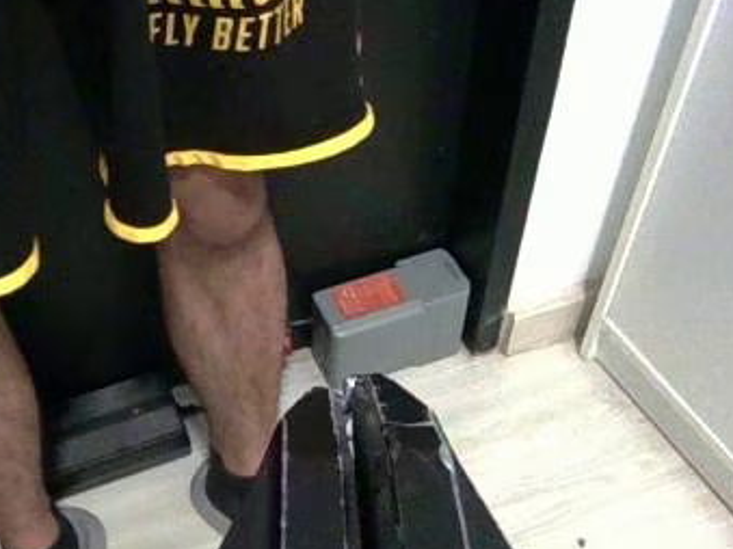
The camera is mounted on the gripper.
- Tell me which of the point at (x=286, y=519) and the point at (x=671, y=141) is more distant from the lens.
- the point at (x=671, y=141)
- Camera distance of the point at (x=323, y=442)?
- 8.8 centimetres
- closest to cam between the point at (x=338, y=478) and the point at (x=552, y=91)?
- the point at (x=338, y=478)
- Range to the point at (x=338, y=413)?
- 9.5 centimetres
- I want to know how far the point at (x=671, y=141) is from the point at (x=323, y=442).
- 87.1 centimetres
- Find the distance between the point at (x=552, y=91) and the point at (x=286, y=519).
- 82.0 centimetres
- How far is the point at (x=321, y=463) from the point at (x=338, y=413)?
- 1.0 centimetres
- The point at (x=321, y=463) — depth?
- 8.5 centimetres
